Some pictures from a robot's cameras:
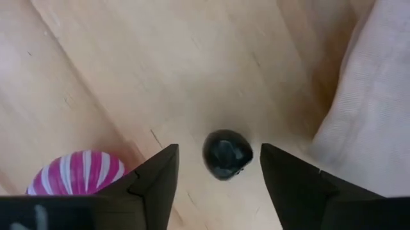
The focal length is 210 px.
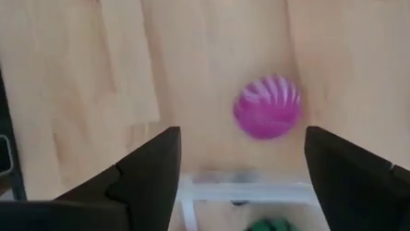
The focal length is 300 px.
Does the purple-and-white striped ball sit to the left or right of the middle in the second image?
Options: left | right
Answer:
right
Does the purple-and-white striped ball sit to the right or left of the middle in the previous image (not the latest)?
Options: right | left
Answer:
left
